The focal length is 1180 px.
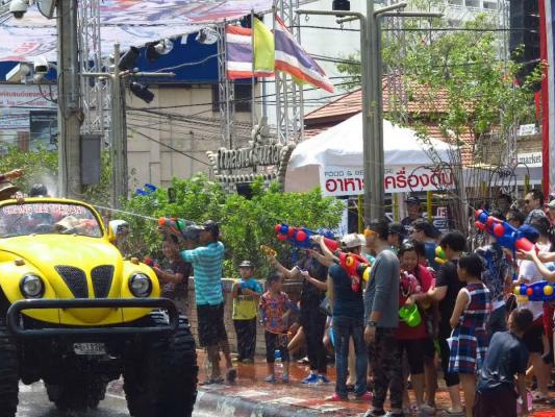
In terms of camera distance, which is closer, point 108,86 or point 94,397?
point 94,397

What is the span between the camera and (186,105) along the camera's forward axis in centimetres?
5546

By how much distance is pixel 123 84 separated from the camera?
26.7 meters

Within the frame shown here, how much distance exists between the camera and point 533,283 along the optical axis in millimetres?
11388

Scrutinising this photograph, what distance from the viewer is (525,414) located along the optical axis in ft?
36.6

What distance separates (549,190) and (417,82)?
3.02 meters

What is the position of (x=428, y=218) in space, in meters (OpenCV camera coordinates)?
(2.36, 0.15, 18.41)

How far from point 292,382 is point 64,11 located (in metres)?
8.57

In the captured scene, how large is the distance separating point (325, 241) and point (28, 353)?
368 centimetres

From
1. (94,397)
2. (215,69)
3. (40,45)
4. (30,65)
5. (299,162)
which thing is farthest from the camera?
(215,69)

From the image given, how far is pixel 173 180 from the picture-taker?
20.3m

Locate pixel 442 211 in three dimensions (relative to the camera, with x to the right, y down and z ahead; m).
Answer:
(3.37, 0.05, 24.07)

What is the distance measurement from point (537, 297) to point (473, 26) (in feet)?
121

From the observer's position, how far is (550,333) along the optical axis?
12045 mm

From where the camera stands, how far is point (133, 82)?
2738 centimetres

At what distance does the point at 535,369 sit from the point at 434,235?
6.34 ft

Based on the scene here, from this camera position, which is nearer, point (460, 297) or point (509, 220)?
point (460, 297)

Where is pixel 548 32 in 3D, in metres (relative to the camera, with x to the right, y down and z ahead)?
(4.12, -2.67, 17.92)

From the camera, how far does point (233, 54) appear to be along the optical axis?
34935mm

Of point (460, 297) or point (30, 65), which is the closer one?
point (460, 297)

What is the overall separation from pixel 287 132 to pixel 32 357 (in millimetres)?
19274

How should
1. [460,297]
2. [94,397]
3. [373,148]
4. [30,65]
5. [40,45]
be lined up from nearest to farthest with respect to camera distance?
[460,297] < [94,397] < [373,148] < [30,65] < [40,45]

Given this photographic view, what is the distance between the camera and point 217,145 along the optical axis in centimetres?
5724
